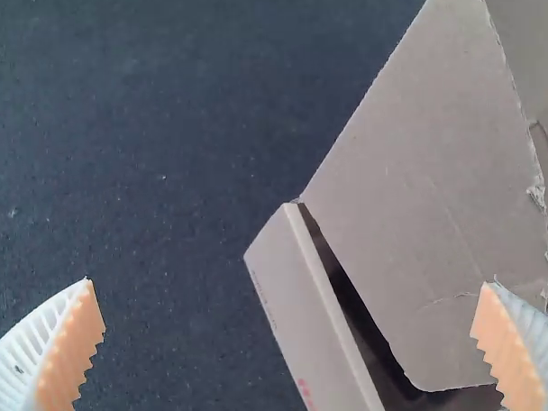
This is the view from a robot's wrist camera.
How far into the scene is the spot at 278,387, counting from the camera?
Roughly 256 mm
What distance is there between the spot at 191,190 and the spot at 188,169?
Roughly 13 mm
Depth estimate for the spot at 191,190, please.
Roughly 280 mm
